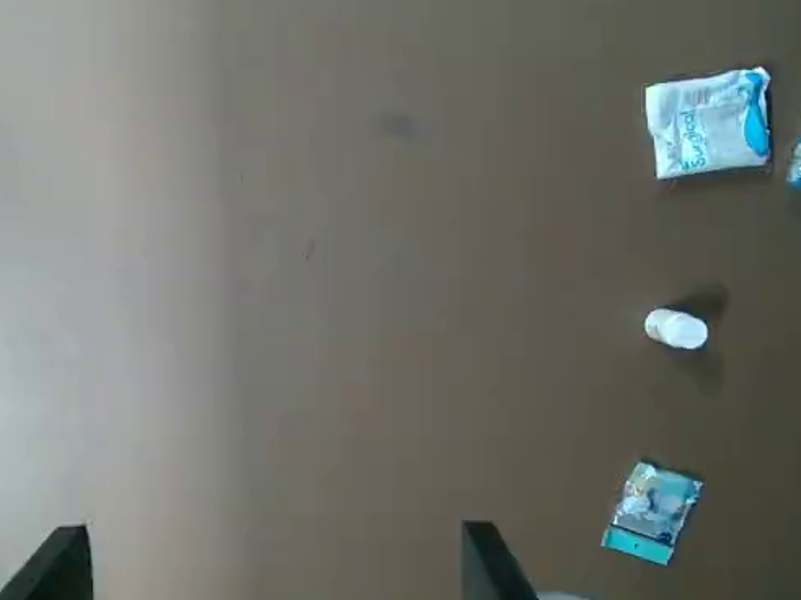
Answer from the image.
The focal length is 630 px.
the white pack at (708, 124) span across = 4.2 inches
estimated depth of the white pack at (708, 124) = 23.7 inches
